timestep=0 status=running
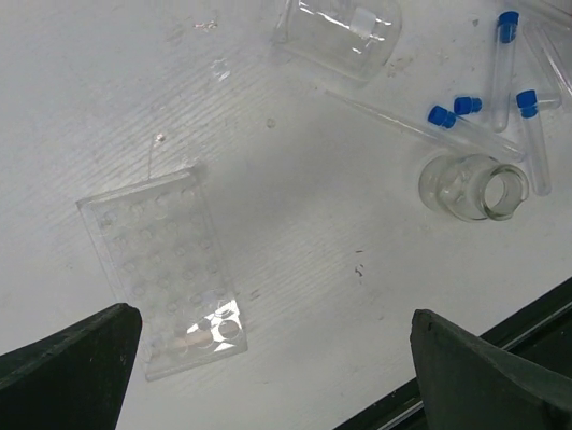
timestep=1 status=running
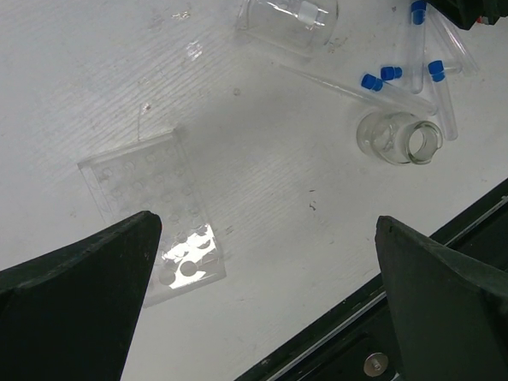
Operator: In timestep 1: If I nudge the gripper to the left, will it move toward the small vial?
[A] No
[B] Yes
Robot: [A] No
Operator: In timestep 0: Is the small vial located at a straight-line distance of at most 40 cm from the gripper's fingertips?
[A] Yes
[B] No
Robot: [A] Yes
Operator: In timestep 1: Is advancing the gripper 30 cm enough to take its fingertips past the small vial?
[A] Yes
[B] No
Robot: [A] Yes
